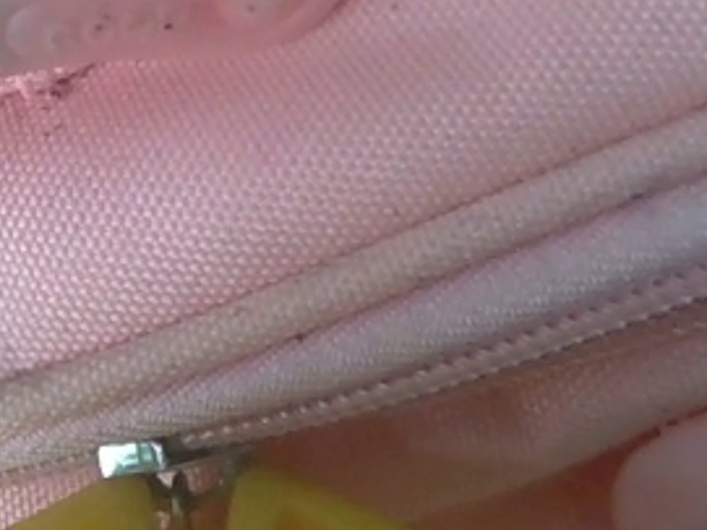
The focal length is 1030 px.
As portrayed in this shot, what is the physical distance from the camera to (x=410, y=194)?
3.38 inches

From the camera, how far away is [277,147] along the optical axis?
0.286 ft

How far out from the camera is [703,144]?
8.4 centimetres

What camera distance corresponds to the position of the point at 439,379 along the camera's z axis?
0.287 feet

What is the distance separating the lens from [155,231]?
0.281ft

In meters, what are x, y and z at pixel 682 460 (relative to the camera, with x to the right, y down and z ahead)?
(0.028, 0.017, 0.098)

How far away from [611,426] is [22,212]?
0.055 metres

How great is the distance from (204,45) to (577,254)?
3.5cm

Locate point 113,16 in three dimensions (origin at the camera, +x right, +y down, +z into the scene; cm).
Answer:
(-2.0, -2.1, 8.4)

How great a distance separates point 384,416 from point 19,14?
49mm

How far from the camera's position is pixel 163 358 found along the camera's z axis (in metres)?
0.085

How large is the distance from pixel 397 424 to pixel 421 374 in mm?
13

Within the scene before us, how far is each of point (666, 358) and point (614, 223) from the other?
1.6 cm

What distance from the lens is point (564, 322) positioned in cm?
8.6

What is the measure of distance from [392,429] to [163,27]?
0.138ft

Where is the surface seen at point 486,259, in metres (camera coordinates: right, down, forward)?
(0.010, -0.001, 0.086)

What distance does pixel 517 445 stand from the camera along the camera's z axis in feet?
0.324

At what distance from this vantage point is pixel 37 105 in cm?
9.0
